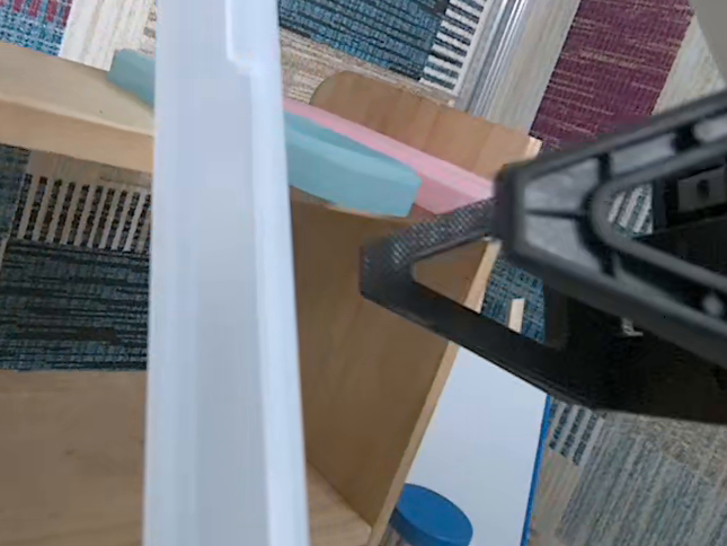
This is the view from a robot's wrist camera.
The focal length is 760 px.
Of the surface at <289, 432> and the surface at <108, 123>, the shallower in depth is the surface at <289, 432>.
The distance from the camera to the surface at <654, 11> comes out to 910 mm.
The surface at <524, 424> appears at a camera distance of 859 mm.
